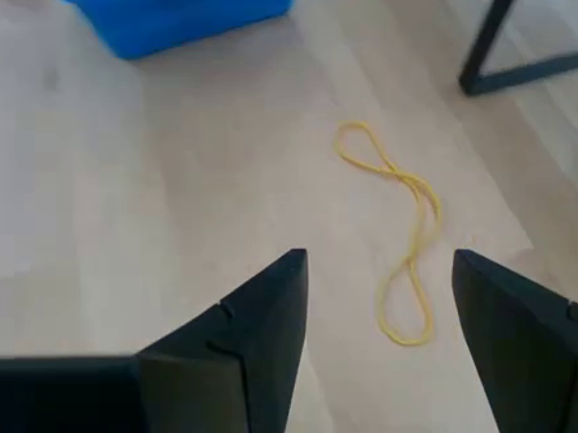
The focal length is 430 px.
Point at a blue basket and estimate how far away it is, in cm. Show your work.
Location: (158, 11)
Edges: (82, 11), (286, 11)
Size in the image = 286 − 82 = 204 px
Physical size ≈ 13.1 cm
Depth = focal length × physical size ÷ size in the image = 430 × 13.1 ÷ 204 = 27.6 cm
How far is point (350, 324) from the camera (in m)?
0.21
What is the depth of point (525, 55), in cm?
32.4
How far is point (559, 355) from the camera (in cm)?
6.4
